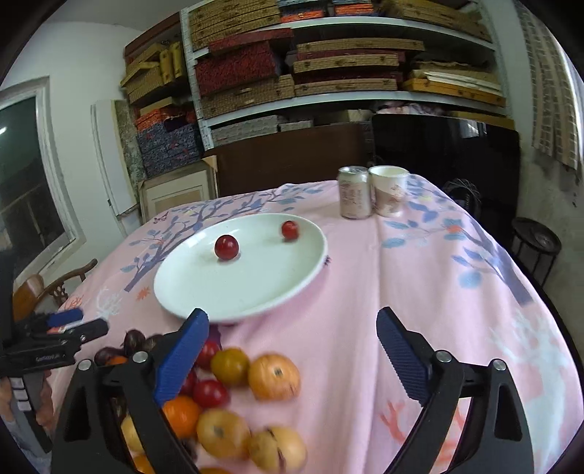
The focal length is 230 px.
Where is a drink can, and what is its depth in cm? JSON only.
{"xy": [353, 178], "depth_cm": 37.3}
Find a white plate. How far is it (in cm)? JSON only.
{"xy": [270, 269], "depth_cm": 31.5}
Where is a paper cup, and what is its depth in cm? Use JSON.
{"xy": [388, 180], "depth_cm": 34.9}
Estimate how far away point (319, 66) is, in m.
0.832
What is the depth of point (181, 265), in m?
0.339
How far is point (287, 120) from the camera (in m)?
1.133
